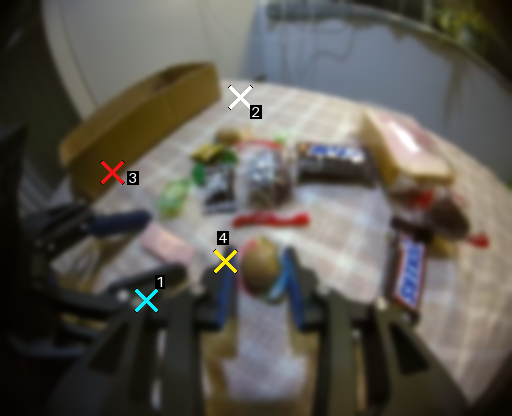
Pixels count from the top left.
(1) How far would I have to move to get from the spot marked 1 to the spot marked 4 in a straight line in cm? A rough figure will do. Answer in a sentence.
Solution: I get 5 cm.
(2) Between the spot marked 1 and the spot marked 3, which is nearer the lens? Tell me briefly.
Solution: Closer: the spot marked 1
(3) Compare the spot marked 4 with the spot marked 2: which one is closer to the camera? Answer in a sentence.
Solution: It looks like the spot marked 4 is nearer.
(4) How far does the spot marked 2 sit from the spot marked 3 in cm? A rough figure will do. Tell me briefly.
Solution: Somewhere around 22 cm.
